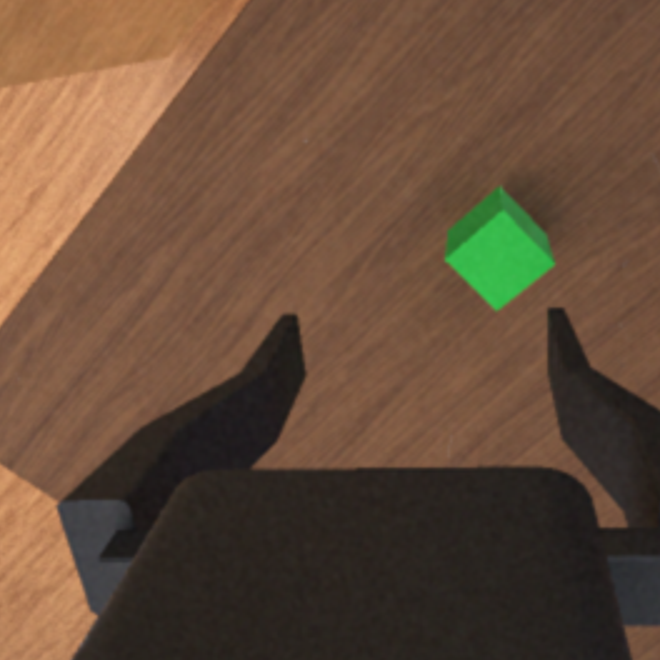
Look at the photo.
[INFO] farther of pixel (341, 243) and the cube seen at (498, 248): pixel (341, 243)
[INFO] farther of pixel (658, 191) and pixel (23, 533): pixel (23, 533)
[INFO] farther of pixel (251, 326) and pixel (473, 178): pixel (251, 326)
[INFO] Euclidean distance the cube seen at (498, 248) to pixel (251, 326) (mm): 196
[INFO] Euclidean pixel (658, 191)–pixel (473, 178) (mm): 118
